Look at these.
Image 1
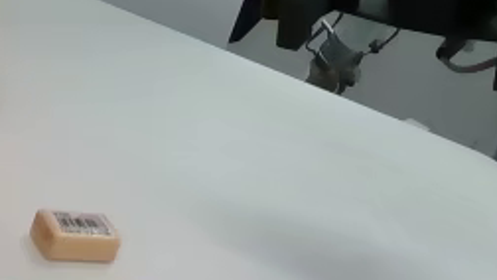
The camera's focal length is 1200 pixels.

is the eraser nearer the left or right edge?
left
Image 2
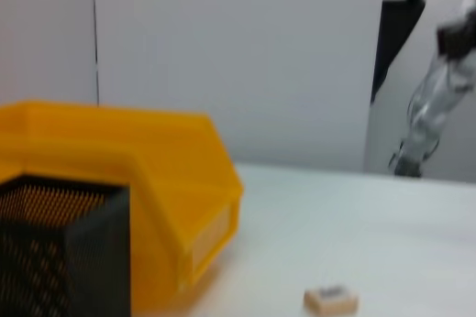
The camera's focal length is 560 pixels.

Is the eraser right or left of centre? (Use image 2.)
right
